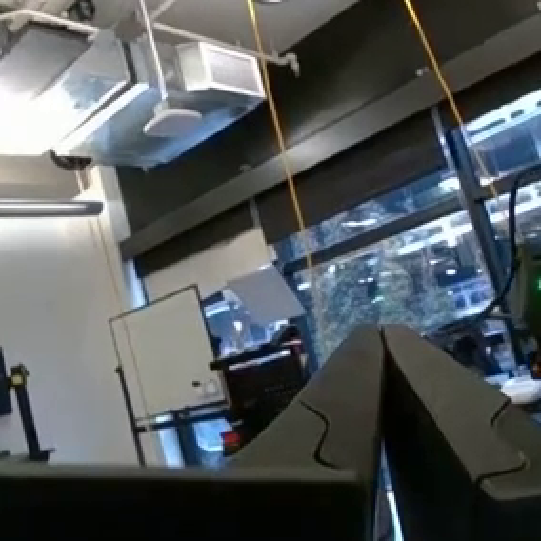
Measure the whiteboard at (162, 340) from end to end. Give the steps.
Actual size ~ 78.6 cm
Edge pixels: (152, 302), (180, 409)
Size in pixels = sqrt((180 - 152)**2 + (409 - 302)**2) = 111 px
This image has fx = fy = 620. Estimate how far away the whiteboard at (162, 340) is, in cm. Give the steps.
Depth = focal length * actual size / size in pixels = 620 * 78.6 / 111 = 439.0 cm
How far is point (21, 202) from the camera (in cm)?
439.4
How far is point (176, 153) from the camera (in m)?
4.483
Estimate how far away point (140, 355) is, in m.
4.556
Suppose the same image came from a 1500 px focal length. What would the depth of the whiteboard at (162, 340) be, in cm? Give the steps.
Depth = focal length * actual size / size in pixels = 1500 * 78.6 / 111 = 1062.2 cm
